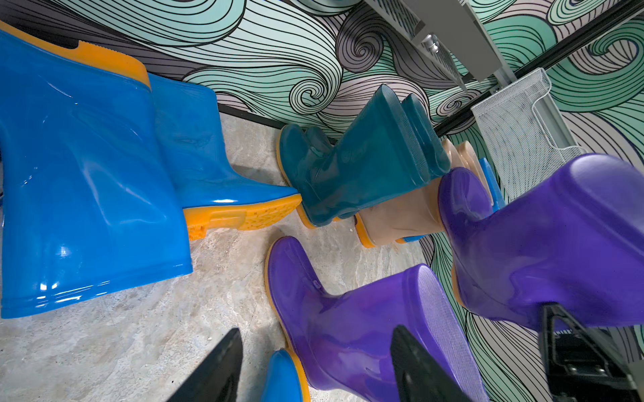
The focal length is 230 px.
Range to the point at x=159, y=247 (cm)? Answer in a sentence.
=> From where the picture was taken, the point at x=159, y=247 is about 28.1 centimetres away.
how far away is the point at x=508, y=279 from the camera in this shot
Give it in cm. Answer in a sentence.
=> The photo places the point at x=508, y=279 at a depth of 28.3 centimetres.
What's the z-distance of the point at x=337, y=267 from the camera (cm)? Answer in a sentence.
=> The point at x=337, y=267 is at a depth of 51.6 centimetres.
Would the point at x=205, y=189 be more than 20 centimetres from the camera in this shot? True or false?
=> True.
